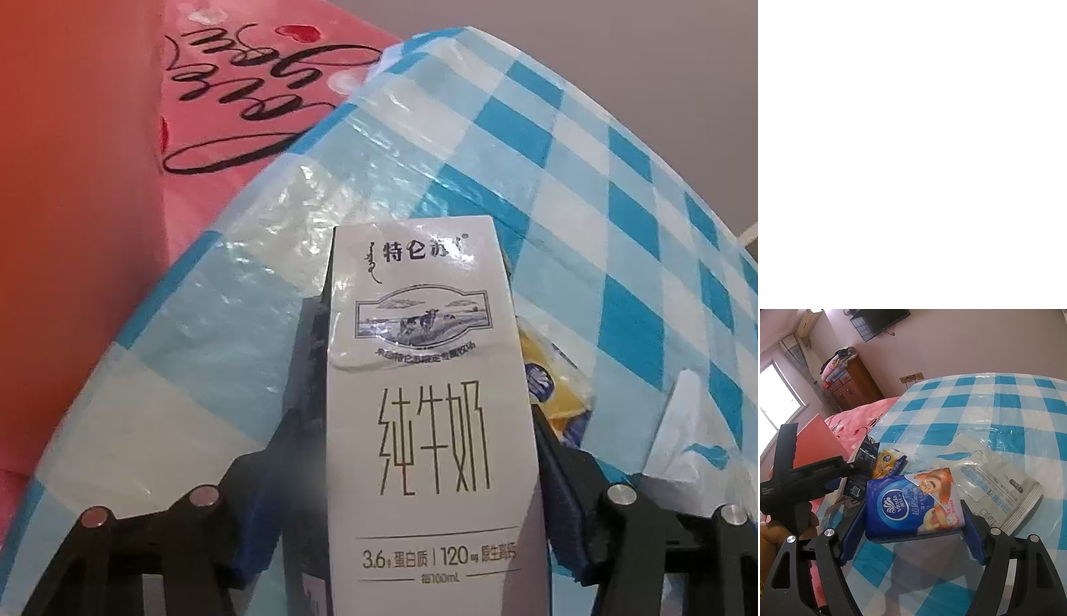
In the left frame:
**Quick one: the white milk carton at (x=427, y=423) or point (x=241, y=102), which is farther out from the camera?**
point (x=241, y=102)

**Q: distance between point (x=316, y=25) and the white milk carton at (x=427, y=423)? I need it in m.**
0.545

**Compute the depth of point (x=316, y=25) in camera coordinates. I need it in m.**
0.447

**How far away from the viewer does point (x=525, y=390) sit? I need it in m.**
0.103

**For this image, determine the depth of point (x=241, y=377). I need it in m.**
0.128

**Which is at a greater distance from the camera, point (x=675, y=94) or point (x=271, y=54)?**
point (x=675, y=94)

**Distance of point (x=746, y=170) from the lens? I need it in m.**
0.918

